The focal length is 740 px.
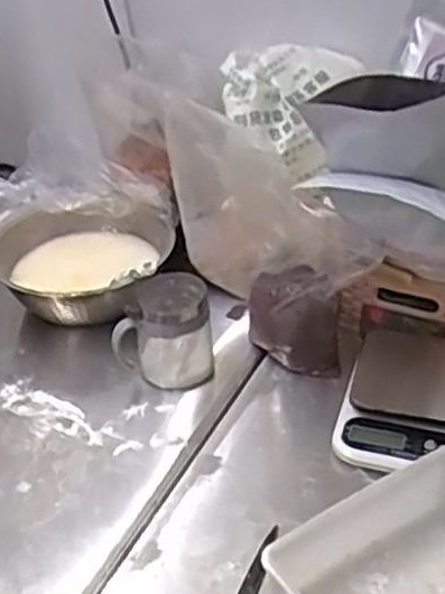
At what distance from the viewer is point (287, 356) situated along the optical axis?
2.860 ft

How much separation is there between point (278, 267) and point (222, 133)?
16.9cm

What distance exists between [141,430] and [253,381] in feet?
0.505

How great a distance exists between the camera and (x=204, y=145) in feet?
2.989

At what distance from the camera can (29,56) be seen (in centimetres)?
116.1

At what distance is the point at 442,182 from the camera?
79.3 cm

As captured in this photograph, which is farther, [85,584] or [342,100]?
[342,100]

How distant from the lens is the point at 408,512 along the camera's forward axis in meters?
0.687

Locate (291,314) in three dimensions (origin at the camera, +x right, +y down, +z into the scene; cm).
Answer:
(7.3, 2.1, 81.3)

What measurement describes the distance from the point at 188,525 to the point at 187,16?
667 millimetres

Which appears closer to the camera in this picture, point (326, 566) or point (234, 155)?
point (326, 566)

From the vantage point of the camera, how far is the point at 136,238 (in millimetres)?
1049

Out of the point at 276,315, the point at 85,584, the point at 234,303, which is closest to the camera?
the point at 85,584

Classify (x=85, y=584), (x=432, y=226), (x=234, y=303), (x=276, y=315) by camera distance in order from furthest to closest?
(x=234, y=303) > (x=276, y=315) > (x=432, y=226) > (x=85, y=584)

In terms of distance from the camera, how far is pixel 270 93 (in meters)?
0.938

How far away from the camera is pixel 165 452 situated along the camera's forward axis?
2.548ft

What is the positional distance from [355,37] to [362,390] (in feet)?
1.643

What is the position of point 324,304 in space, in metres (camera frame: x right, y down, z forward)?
(0.108, 0.010, 0.820)

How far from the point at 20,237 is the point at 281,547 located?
609 mm

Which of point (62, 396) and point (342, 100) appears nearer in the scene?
point (342, 100)

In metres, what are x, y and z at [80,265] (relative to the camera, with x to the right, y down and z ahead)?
(-0.196, -0.042, 1.022)

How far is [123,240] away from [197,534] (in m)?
0.489

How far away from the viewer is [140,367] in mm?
862
